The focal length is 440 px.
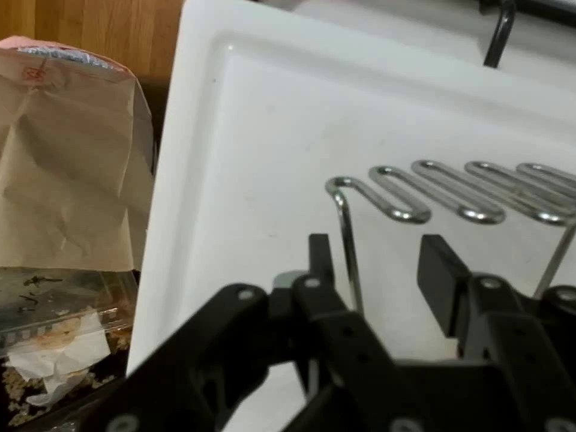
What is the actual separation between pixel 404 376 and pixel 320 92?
128mm

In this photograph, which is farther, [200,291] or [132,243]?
[132,243]

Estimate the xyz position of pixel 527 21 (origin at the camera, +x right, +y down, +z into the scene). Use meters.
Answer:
(0.121, -0.099, 0.222)

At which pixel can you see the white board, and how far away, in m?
(272, 143), 0.187 m

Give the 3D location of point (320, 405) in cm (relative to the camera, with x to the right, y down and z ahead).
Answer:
(0.6, 3.7, 8.5)

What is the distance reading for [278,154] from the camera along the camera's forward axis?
0.188 metres

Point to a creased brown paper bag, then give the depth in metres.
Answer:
(44, 174), 0.387 metres

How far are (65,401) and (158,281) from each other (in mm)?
332

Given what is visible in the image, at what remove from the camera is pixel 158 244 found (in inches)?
7.99

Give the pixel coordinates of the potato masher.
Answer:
[479, 216]

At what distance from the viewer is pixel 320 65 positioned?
0.178m

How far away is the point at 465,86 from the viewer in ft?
0.586

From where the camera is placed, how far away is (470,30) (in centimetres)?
22.6

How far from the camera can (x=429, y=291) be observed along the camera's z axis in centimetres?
16.0

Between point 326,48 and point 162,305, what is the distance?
0.454 feet

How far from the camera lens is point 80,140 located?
454 millimetres

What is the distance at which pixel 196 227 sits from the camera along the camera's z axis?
199mm

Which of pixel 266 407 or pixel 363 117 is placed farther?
pixel 266 407

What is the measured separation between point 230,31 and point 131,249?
0.256 metres
